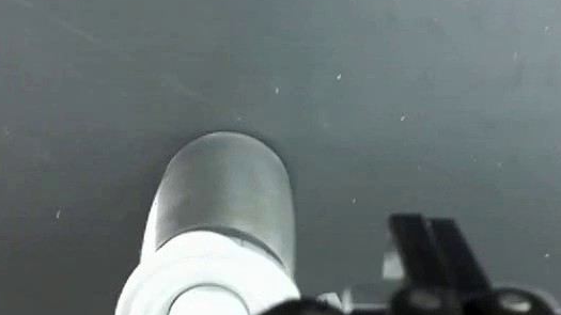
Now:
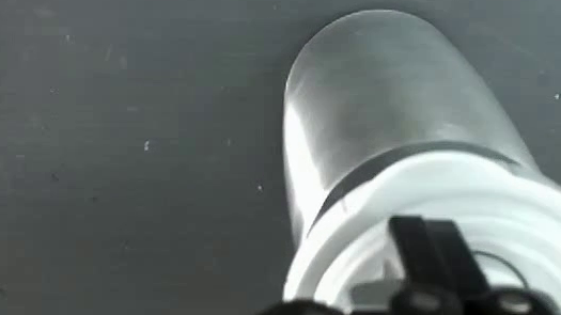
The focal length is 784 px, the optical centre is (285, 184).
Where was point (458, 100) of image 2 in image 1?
[248, 205]
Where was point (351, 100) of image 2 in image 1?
[184, 199]
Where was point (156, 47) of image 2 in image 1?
[71, 145]
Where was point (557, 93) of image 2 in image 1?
[353, 199]
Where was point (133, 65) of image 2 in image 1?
[53, 156]
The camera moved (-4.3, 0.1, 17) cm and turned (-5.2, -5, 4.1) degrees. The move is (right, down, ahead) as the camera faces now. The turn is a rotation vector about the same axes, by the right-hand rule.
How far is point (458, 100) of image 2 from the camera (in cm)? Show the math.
Same point in image 1: (248, 205)
Lens distortion: small
Corrected for the turn = (248, 205) rotated by (5.2, 5, -4.1) degrees = (315, 134)
Disparity in x = 315 - 458 = -143 px
Pixels from centre = 315 - 285 = 30 px
Depth = (focal length * move right - pixels from centre * move ahead) / disparity = (784 * (-4.3) - 30 * 17) / (-143) = (-3371.2 - 510) / (-143) = -3881.2 / (-143) = 27.1 cm
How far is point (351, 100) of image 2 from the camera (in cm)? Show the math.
Same point in image 1: (184, 199)
Lens distortion: small
Corrected for the turn = (184, 199) rotated by (5.2, 5, -4.1) degrees = (252, 133)
Disparity in x = 252 - 351 = -99 px
Pixels from centre = 252 - 285 = -33 px
Depth = (focal length * move right - pixels from centre * move ahead) / disparity = (784 * (-4.3) - (-33) * 17) / (-99) = (-3371.2 - (-561)) / (-99) = -2810.2 / (-99) = 28.4 cm
